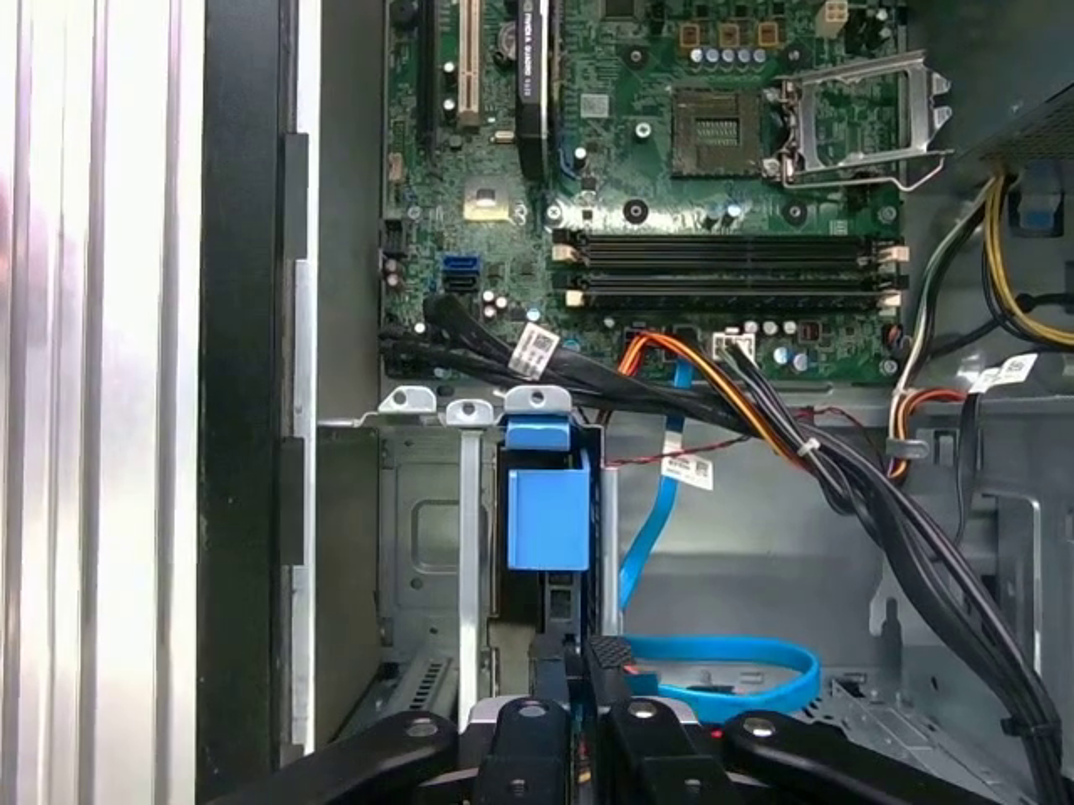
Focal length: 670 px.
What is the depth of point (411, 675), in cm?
30.2
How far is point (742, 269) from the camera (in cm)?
30.5
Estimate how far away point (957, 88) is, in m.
0.279
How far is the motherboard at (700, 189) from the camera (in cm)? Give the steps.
Real size ~ 24.3 cm
Opposite edges: (384, 185), (899, 192)
Apparent size = sqrt((899 - 384)**2 + (192 - 185)**2) = 515 px
Distance from the camera = focal length * real size / apparent size = 670 * 24.3 / 515 = 31.6 cm
